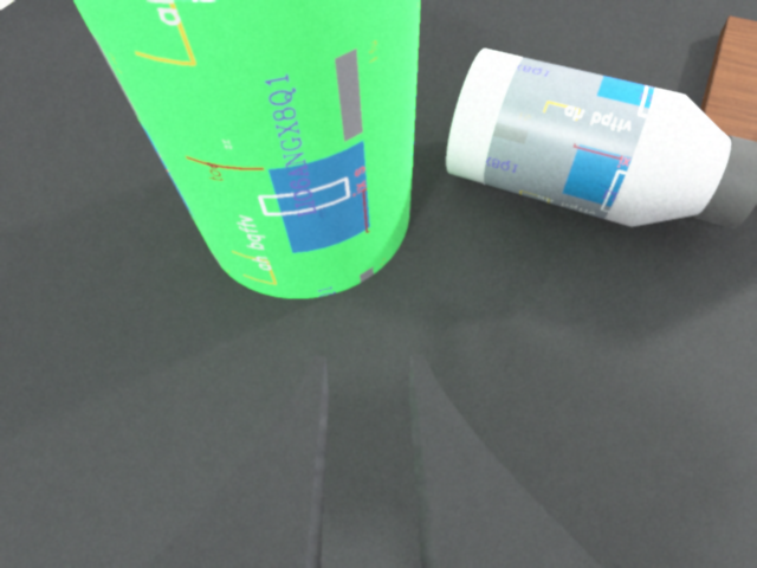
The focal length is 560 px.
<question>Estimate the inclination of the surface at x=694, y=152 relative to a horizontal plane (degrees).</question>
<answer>40</answer>
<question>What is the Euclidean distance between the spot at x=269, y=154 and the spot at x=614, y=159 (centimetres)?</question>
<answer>11.6</answer>
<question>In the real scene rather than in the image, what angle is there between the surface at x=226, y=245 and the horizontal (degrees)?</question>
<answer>88</answer>
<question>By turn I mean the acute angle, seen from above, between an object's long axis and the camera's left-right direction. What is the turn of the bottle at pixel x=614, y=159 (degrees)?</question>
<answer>24</answer>
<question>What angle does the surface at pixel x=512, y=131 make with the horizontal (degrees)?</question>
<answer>53</answer>
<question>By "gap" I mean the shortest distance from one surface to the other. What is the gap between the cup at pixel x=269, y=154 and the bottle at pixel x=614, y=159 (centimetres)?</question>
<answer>1.4</answer>
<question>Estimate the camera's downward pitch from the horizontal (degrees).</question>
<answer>58</answer>
